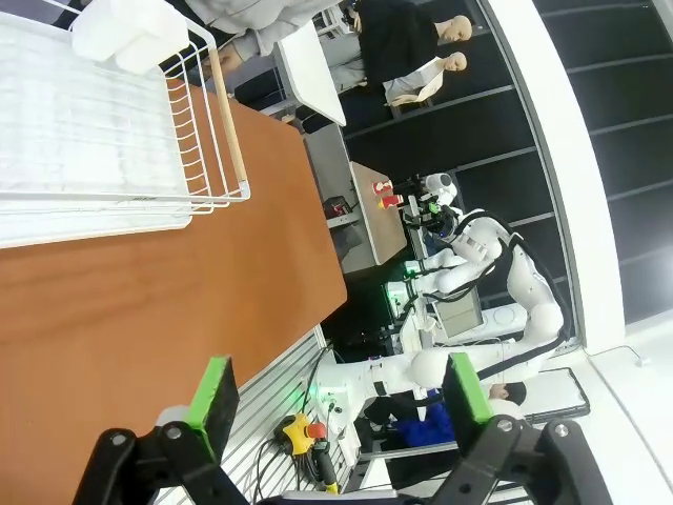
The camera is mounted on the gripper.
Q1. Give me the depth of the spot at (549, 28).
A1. 3.64 meters

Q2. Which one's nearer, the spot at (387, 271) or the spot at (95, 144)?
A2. the spot at (95, 144)

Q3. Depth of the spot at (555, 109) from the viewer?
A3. 3.81 meters

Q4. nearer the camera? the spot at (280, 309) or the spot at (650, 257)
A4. the spot at (280, 309)

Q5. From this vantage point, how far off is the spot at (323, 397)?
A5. 1.02 meters

